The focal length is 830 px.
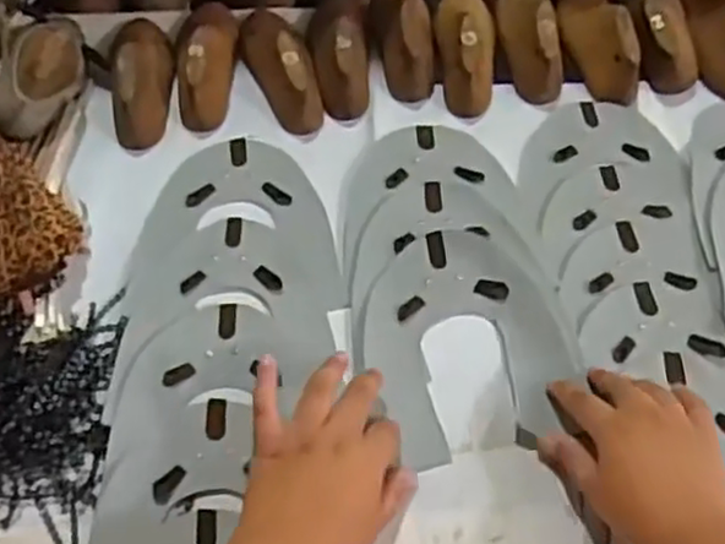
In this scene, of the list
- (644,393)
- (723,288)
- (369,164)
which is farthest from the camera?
(369,164)

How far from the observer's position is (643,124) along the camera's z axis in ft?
2.240

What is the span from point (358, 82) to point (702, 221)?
28.9cm

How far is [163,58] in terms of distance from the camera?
2.281 ft

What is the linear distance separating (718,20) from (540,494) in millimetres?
442

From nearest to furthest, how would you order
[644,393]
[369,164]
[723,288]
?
[644,393] → [723,288] → [369,164]

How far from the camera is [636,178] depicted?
0.649m

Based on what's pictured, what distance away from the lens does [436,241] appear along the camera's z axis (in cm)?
60.1

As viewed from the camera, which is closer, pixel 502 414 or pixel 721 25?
pixel 502 414

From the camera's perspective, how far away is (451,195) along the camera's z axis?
0.636 meters

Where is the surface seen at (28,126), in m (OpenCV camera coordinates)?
(-0.247, -0.107, 0.610)

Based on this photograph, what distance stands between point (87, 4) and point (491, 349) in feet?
1.836

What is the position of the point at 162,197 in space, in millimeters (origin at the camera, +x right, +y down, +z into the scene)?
(-154, -57, 634)

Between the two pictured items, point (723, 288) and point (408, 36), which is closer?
point (723, 288)

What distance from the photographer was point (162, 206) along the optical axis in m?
0.630

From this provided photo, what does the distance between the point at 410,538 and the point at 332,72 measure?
36.6 centimetres

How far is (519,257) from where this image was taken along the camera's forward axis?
598mm

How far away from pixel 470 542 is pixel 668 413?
0.139 metres

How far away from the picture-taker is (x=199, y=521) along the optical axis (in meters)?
0.497

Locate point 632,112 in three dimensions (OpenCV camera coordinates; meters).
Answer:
(0.224, -0.133, 0.688)

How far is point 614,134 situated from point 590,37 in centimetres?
9.0

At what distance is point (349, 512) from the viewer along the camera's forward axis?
44.6 centimetres

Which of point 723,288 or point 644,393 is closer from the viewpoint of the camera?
point 644,393
